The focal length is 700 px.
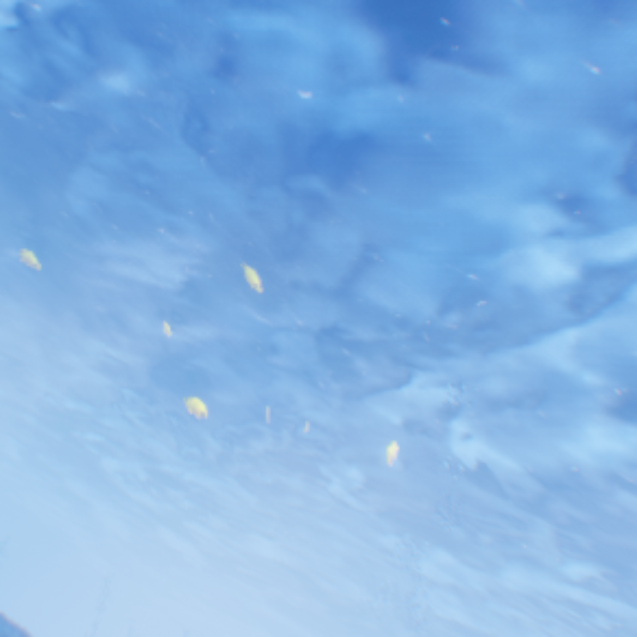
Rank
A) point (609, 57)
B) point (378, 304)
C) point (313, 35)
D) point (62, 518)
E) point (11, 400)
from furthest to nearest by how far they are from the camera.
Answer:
point (62, 518), point (11, 400), point (378, 304), point (313, 35), point (609, 57)

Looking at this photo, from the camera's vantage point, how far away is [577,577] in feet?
79.2

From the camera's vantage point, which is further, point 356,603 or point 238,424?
point 356,603

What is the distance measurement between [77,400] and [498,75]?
25.9 metres

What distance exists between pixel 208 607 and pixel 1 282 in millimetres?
49517

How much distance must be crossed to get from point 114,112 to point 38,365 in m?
18.8

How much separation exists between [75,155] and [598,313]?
11274 mm

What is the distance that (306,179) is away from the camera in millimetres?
13391

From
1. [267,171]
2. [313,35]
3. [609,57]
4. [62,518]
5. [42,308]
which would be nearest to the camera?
[609,57]

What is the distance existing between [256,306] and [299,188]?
199 inches

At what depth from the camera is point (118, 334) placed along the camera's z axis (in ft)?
75.5

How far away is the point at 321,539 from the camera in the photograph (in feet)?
107

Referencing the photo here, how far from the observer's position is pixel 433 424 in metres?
19.6

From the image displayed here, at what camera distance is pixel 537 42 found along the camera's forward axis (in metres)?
9.65

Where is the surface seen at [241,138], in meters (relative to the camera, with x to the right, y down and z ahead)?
(-1.52, -3.46, 13.04)

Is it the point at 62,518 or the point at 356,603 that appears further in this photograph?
the point at 62,518

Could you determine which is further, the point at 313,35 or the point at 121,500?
the point at 121,500

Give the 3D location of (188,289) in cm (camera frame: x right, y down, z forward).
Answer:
(-358, -82, 1859)

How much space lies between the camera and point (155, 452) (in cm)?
3247

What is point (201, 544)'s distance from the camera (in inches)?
1746

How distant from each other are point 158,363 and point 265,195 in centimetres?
1122

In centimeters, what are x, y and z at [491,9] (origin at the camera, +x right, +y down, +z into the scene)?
(220, -409, 944)

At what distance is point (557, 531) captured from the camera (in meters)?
22.0
